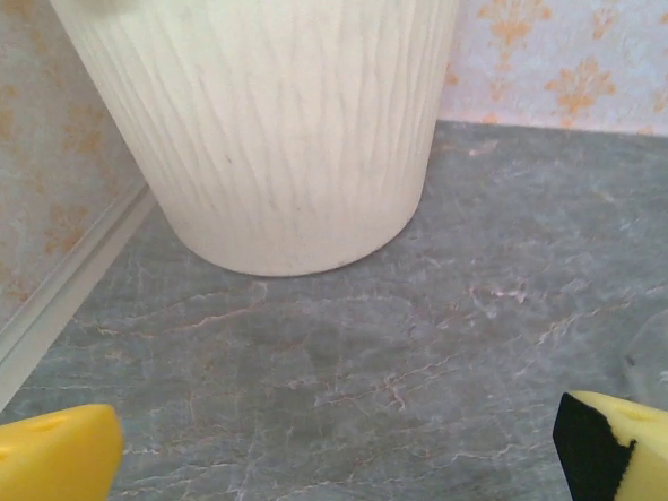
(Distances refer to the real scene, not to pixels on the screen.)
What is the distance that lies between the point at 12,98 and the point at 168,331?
0.747 ft

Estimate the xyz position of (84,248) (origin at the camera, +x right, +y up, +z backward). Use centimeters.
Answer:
(-21.2, 0.2, -37.3)

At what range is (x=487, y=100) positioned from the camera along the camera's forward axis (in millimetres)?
438

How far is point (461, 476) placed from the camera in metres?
0.222

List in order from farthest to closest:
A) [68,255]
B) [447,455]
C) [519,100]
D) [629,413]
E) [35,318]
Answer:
[519,100], [68,255], [35,318], [447,455], [629,413]

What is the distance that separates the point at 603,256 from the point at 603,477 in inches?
11.04

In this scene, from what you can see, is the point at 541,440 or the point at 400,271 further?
the point at 400,271

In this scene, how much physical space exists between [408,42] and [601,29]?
0.856ft

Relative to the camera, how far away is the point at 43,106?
36.9cm

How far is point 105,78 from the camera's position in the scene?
22.0cm

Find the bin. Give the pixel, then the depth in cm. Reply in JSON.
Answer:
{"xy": [257, 114], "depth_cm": 21.3}

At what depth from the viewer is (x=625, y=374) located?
0.248 m

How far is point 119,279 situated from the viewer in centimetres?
32.7

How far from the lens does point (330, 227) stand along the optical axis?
286 mm

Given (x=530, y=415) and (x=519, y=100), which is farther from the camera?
(x=519, y=100)

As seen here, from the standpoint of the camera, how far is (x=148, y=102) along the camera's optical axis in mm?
216

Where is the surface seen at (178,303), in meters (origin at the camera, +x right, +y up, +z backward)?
(-0.109, -0.037, -0.308)

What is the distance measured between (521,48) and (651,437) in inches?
16.06
